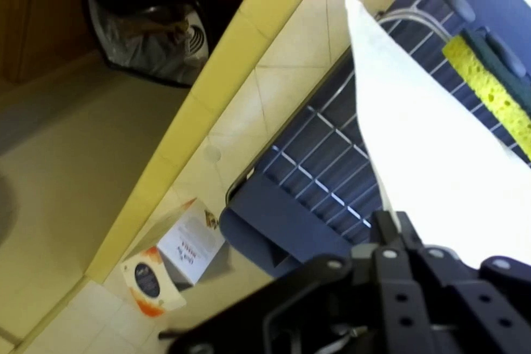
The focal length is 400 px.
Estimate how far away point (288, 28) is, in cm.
48.7
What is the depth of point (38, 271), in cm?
99.9
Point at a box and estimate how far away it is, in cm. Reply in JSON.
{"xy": [174, 252], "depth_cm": 67.4}
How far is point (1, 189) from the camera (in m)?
1.026
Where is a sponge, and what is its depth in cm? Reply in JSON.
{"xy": [508, 96], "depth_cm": 27.4}
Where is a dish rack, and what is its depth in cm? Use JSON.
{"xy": [314, 162], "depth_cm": 50.0}
